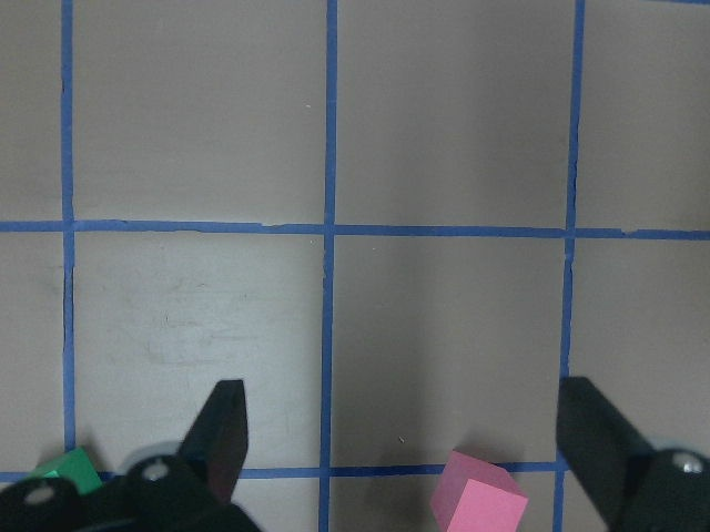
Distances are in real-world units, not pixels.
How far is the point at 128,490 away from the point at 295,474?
0.44 meters

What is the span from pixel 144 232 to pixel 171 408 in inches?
6.59

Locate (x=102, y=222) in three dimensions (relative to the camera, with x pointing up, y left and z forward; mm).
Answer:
(38, 239, 474)

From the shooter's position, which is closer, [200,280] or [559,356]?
[200,280]

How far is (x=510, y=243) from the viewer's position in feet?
1.67

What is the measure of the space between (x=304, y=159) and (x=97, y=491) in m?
0.41

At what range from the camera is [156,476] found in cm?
9.7

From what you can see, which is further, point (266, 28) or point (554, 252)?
point (554, 252)

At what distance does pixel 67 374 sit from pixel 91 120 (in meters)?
0.23

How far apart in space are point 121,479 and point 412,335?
42.0cm

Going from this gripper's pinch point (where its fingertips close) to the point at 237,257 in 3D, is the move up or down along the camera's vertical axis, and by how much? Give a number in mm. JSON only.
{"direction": "up", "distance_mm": 45}

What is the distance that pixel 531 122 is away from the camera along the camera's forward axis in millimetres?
503

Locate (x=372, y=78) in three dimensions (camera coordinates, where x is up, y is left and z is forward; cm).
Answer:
(17.5, -0.8, 48.7)

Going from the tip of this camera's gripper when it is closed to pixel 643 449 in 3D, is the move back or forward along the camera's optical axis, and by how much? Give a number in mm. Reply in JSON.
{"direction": "back", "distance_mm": 52}

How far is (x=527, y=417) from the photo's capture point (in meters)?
0.52

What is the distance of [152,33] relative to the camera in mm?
468

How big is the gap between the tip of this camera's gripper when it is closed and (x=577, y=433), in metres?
0.05

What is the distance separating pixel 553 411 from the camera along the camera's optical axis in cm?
52.3

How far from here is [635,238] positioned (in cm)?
52.0

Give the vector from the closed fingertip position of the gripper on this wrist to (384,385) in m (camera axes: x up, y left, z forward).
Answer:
(-0.080, -0.008, 0.347)

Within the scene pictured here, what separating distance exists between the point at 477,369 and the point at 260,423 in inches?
8.59

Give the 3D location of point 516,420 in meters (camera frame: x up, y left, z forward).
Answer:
(-0.157, -0.153, 0.520)

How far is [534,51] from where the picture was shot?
499 mm

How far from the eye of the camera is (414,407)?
510 millimetres

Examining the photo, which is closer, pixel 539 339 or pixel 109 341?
pixel 109 341
